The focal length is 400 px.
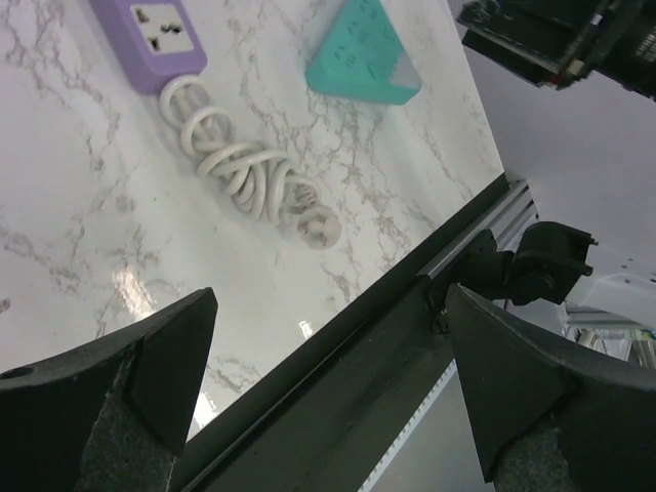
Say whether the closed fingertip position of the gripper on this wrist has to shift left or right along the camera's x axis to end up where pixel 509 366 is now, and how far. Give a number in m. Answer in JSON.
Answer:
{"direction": "right", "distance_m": 0.044}

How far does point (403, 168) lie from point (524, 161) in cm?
36.7

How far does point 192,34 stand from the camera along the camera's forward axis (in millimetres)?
291

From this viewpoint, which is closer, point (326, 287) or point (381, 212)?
point (326, 287)

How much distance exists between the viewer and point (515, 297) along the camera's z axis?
0.473 m

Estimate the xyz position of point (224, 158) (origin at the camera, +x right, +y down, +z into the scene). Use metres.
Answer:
(-0.080, -0.065, 0.294)

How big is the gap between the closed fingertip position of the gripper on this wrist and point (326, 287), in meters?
0.241

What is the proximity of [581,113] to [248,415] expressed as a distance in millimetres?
678

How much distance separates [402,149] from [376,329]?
8.91 inches

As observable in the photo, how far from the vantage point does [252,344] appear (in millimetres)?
328

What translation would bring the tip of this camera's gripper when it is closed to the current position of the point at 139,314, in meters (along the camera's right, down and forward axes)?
(-0.131, 0.027, 0.124)

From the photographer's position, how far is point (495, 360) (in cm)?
10.5

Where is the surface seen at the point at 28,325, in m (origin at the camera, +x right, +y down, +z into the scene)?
(-0.179, 0.046, 0.232)

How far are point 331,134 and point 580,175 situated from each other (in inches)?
20.15

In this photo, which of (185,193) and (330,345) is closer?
(185,193)

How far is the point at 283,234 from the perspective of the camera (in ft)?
1.193

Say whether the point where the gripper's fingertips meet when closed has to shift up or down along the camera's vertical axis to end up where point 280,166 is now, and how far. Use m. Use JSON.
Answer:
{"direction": "up", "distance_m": 0.080}

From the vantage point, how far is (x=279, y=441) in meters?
0.329

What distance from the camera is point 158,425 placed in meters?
0.101

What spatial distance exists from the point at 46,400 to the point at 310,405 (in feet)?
1.035

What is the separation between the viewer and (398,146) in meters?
0.497

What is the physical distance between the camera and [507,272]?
0.475m

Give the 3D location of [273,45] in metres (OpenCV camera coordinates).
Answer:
(-0.058, -0.194, 0.384)

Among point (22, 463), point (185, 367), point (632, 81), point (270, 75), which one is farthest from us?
point (270, 75)

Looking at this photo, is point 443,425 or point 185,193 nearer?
point 185,193

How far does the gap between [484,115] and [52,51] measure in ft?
1.995

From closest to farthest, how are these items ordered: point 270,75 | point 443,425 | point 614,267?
point 270,75
point 614,267
point 443,425
